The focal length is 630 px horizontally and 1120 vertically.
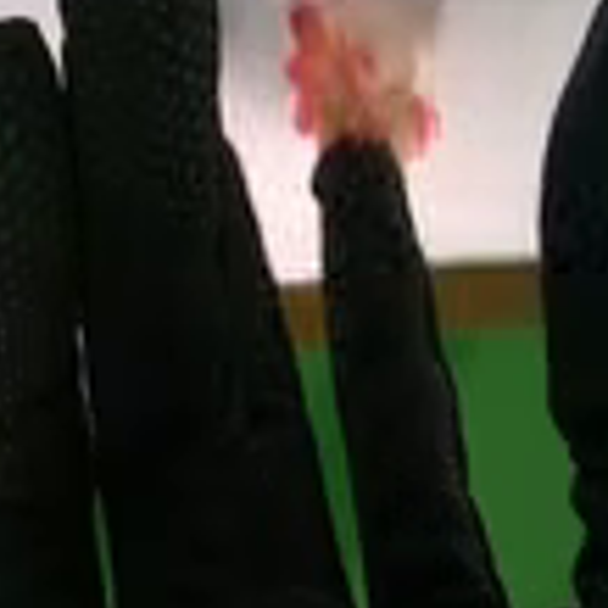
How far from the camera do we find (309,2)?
0.165 m

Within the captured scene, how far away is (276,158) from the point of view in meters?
0.215

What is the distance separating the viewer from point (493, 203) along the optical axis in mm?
235

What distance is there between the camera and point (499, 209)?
237 millimetres

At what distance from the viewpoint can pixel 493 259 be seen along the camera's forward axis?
26.4 centimetres

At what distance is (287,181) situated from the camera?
0.225 meters
